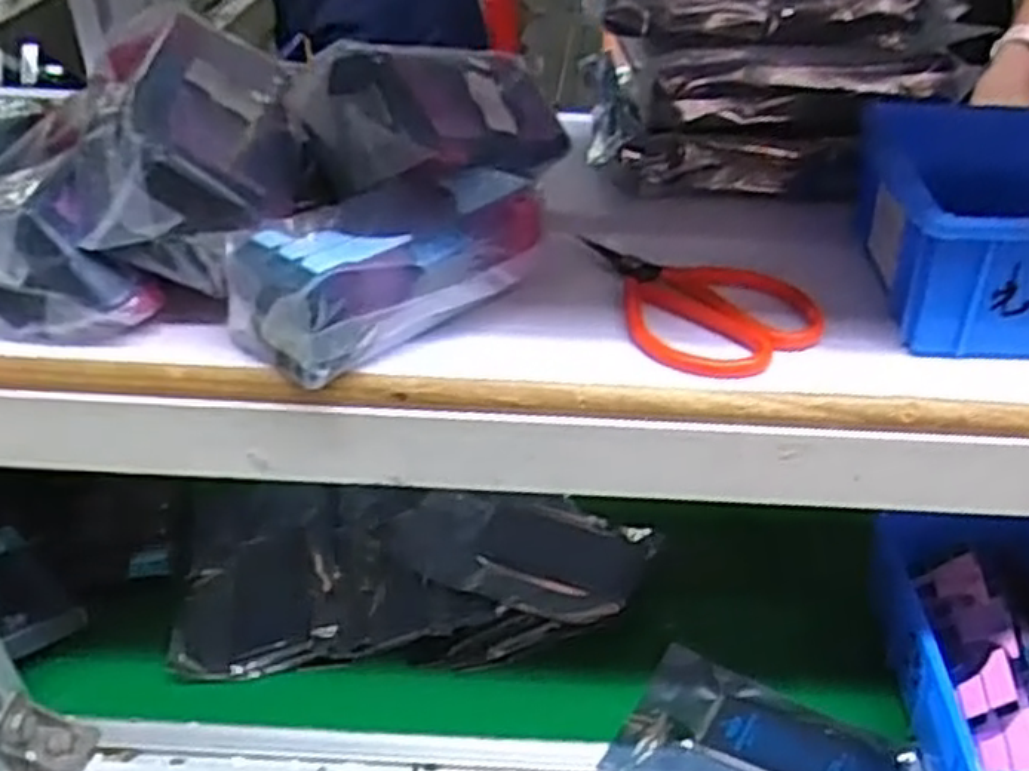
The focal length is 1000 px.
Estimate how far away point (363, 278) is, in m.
0.38
